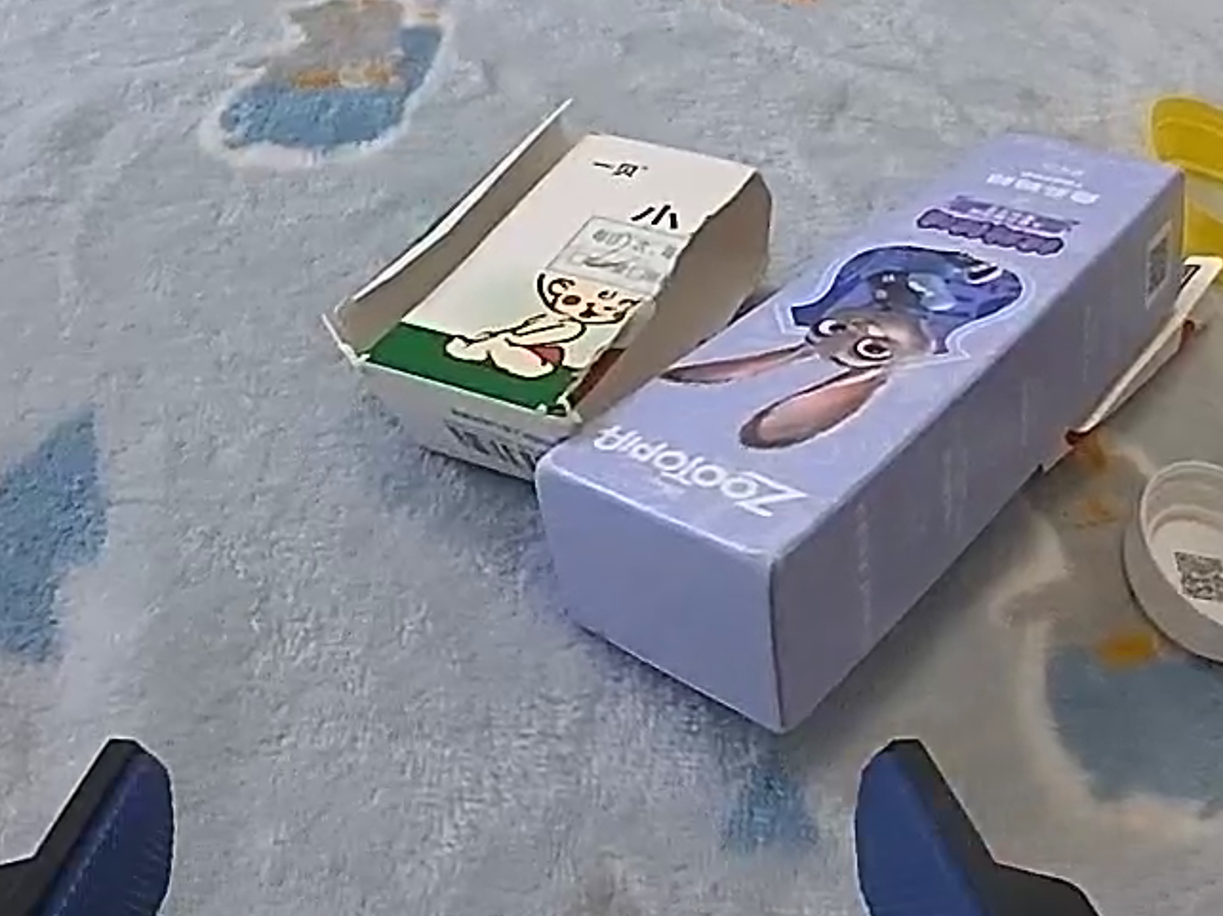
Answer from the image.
Would the centre of the photo get closer to the white cap @ (x=1218, y=560) if the white cap @ (x=1218, y=560) were nudged slightly leftward? Return JSON. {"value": "yes"}
Which vertical line of a 3x3 composition grid lies farther from the purple cartoon box @ (x=862, y=433): left or right? Return JSON. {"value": "left"}
Which way should the purple cartoon box @ (x=862, y=433) slide to reach the farther side edge of the photo, left or right? Return JSON. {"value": "left"}
Which edge of the photo, left or right, is the white cap @ (x=1218, y=560) farther from? Return JSON. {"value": "left"}
